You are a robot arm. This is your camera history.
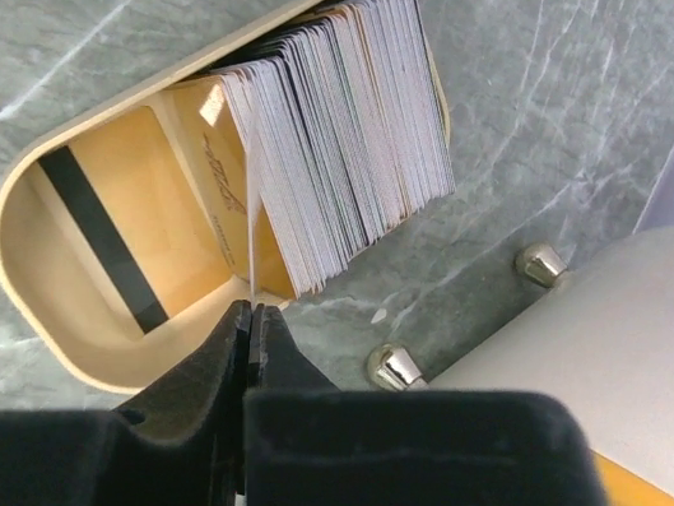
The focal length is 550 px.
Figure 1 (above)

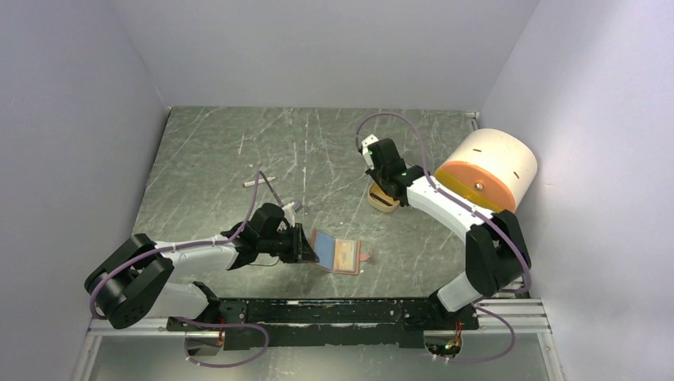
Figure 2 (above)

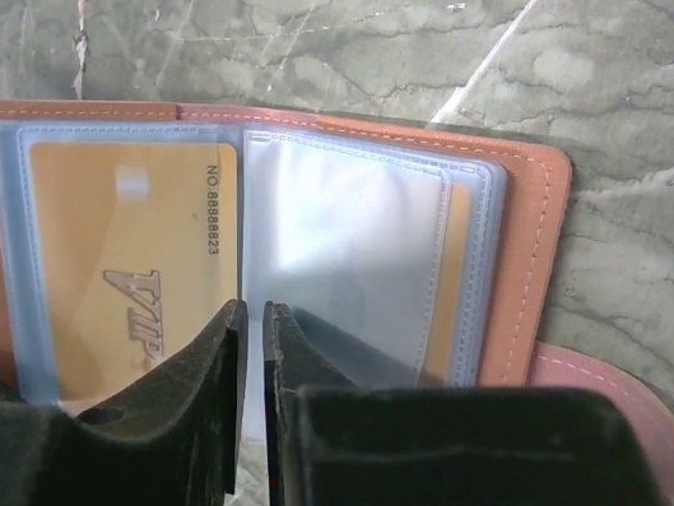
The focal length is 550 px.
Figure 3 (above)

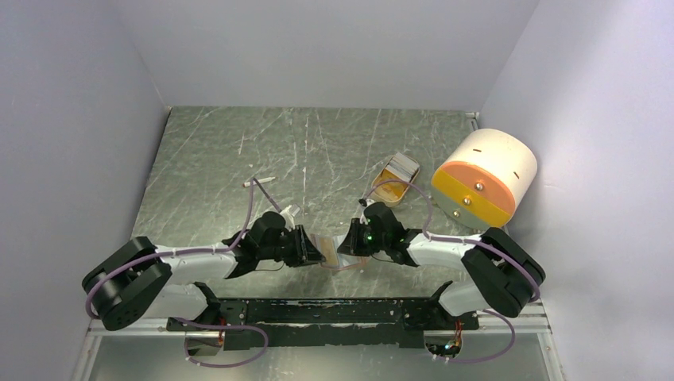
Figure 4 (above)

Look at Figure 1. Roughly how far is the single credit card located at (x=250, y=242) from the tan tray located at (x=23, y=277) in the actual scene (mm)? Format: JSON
{"value_mm": 88}
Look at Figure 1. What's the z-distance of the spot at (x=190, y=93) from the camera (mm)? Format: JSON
{"value_mm": 191}
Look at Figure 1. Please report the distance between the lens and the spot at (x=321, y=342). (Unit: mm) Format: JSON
{"value_mm": 299}
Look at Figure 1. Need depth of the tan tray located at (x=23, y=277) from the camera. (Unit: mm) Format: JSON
{"value_mm": 198}
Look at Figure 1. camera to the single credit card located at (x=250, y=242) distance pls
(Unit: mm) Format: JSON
{"value_mm": 206}
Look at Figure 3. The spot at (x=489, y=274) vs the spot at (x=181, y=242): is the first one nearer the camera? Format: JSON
{"value": true}
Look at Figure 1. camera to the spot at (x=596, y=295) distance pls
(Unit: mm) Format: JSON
{"value_mm": 281}
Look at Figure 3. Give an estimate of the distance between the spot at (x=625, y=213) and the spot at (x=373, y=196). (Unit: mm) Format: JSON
{"value_mm": 48}
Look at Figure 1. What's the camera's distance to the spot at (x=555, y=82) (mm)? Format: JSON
{"value_mm": 354}
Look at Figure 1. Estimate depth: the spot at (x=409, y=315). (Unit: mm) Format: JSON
{"value_mm": 331}
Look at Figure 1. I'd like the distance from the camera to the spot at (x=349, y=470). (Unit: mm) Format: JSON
{"value_mm": 32}
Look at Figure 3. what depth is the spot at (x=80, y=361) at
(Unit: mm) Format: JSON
{"value_mm": 151}
